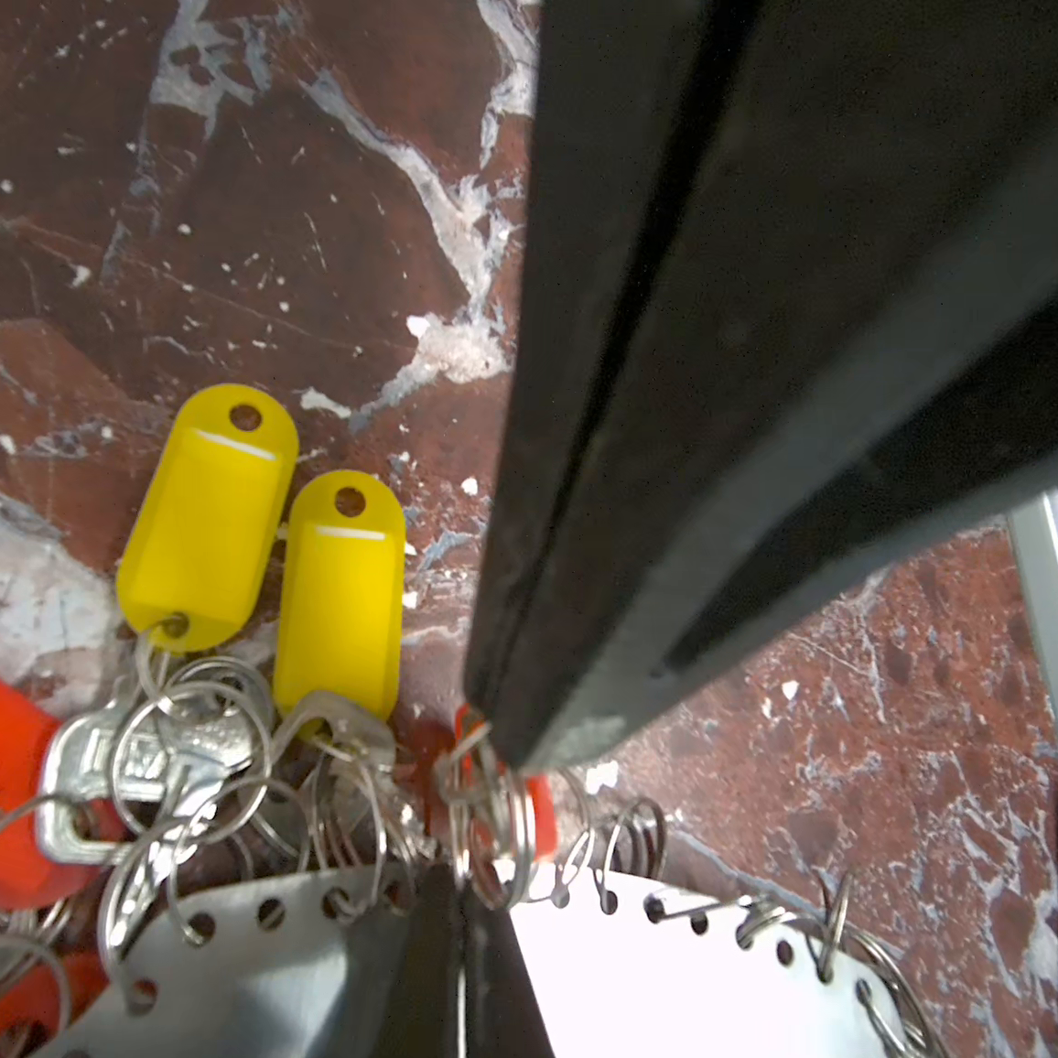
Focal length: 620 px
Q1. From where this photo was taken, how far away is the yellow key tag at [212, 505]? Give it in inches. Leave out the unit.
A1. 4.2

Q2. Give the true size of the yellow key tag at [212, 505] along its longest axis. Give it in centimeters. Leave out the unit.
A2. 4.7

